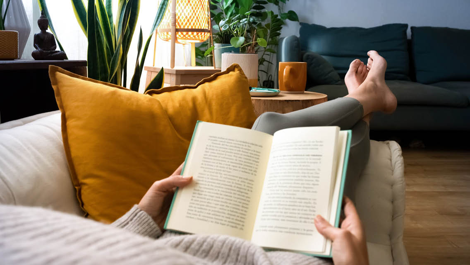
Question: Looking at this photo, what's the depth of the book page at (296, 189)? Answer in m.
Answer: 1.002

Question: Please report the distance between the lens and the open book. Answer in m.
Answer: 1.052

Question: If I'm looking through this camera, how far away is the mustard yellow pillow at (137, 132)? Answer in m.
Answer: 1.175

